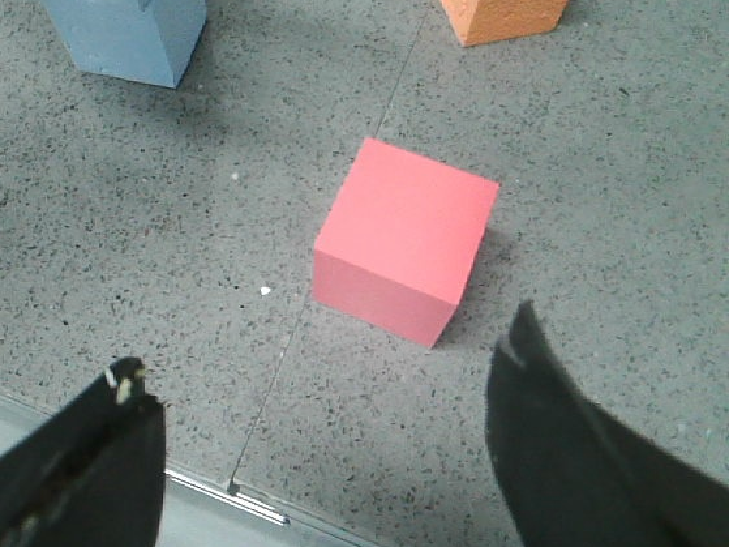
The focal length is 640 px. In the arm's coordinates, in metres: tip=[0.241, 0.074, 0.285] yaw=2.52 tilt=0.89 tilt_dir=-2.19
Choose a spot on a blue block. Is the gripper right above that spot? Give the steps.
Blue block: at (127, 39)
Spot straight below the gripper: (326, 515)
Error right in the image: about -0.099 m
Error up in the image: about 0.226 m
Image right, in the arm's axes = (cos(yaw), sin(yaw)) = (cos(2.52), sin(2.52)) = (-0.813, 0.582)
Image up, in the arm's axes = (-sin(yaw), cos(yaw)) = (-0.582, -0.813)
Move = error right * image right + error up * image up = -0.099 * (-0.813, 0.582) + 0.226 * (-0.582, -0.813) = (-0.051, -0.241) m
New position = tip + move = (0.241, 0.074) + (-0.051, -0.241) = (0.190, -0.167) m
Length of the move = sqrt((-0.051)^2 + (-0.241)^2) = 0.246 m
Lined up (within 0.02 m)? 0.246 >= 0.02, so no
